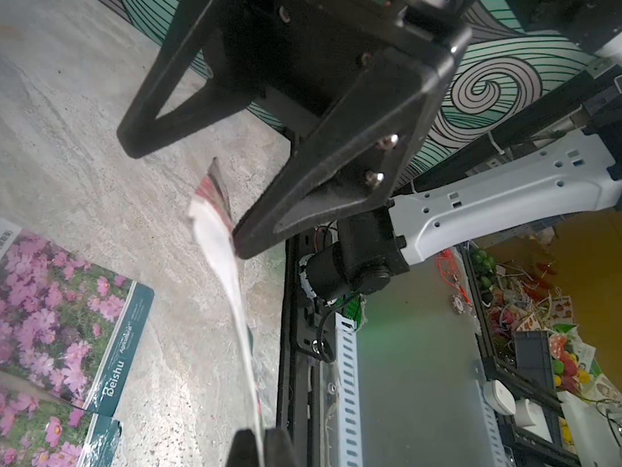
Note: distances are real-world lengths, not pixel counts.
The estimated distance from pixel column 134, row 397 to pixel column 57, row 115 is 27 centimetres.
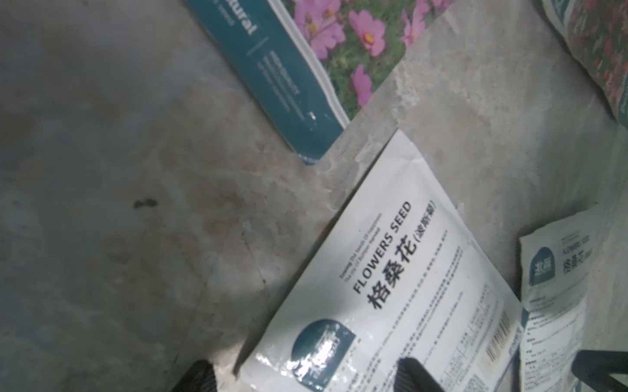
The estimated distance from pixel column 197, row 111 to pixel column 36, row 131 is 4 centimetres.
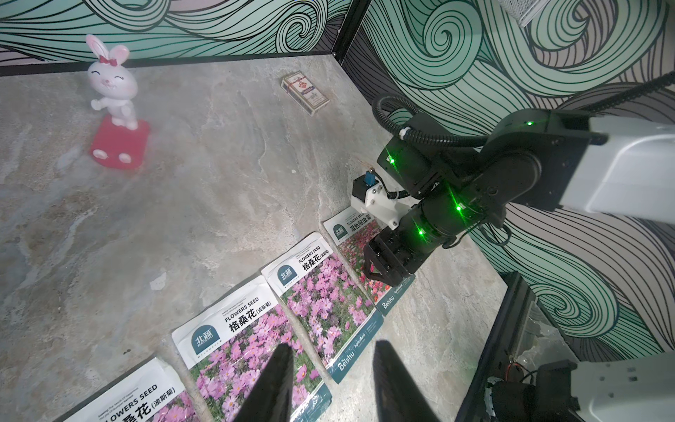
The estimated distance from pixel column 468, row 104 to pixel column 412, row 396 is 60 centimetres.
